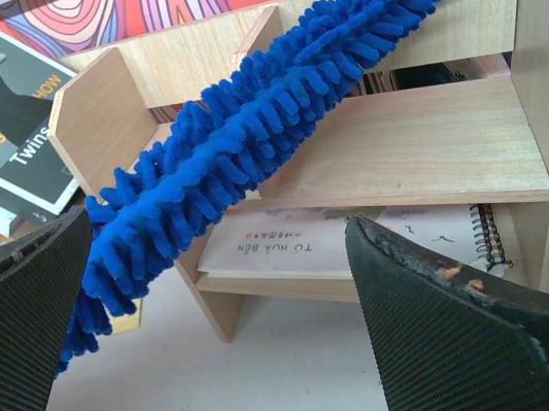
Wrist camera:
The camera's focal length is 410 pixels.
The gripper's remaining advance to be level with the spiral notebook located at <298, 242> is 139 mm.
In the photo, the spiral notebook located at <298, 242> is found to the right of the gripper.
